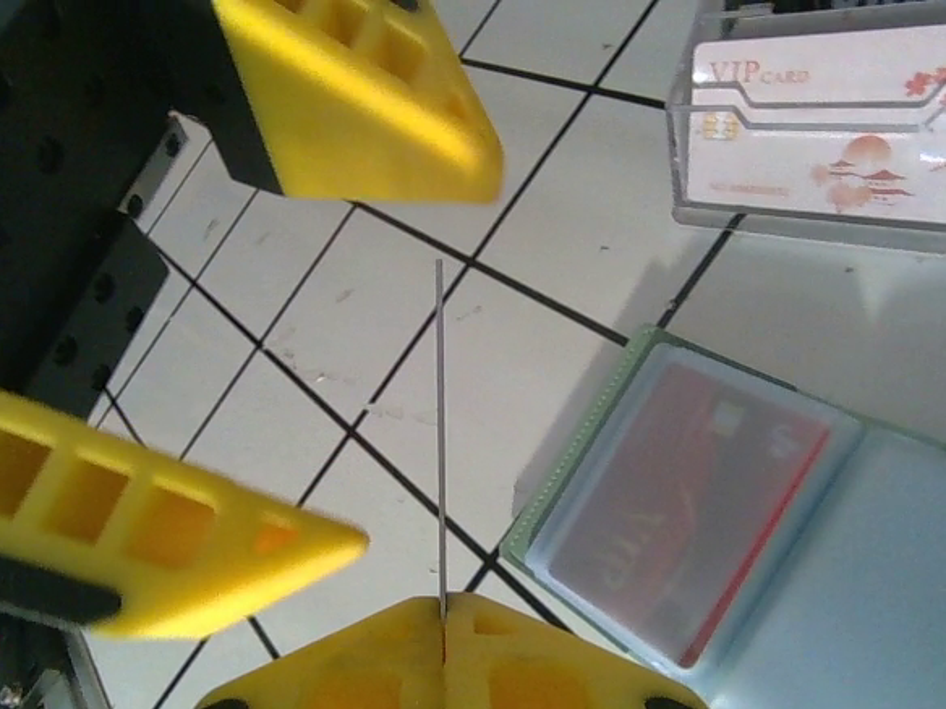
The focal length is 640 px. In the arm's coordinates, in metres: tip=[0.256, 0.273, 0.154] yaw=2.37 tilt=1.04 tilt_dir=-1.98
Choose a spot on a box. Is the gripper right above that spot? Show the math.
Box: pixel (817, 162)
Spot straight below the gripper: (673, 677)
Offset right in the image ≈ 0.081 m
Offset up in the image ≈ 0.150 m
Image right, in the arm's axes = (cos(yaw), sin(yaw)) = (cos(2.37), sin(2.37)) = (-0.717, 0.697)
Image up, in the arm's axes = (-sin(yaw), cos(yaw)) = (-0.697, -0.717)
Move = offset right × image right + offset up × image up = 0.081 × (-0.717, 0.697) + 0.150 × (-0.697, -0.717) = (-0.163, -0.051) m
New position = tip + move = (0.256, 0.273) + (-0.163, -0.051) = (0.093, 0.222) m
Distance to move = √((-0.163)² + (-0.051)²) = 0.171 m
Lined up (within 0.02 m)? 0.171 ≥ 0.02, so no
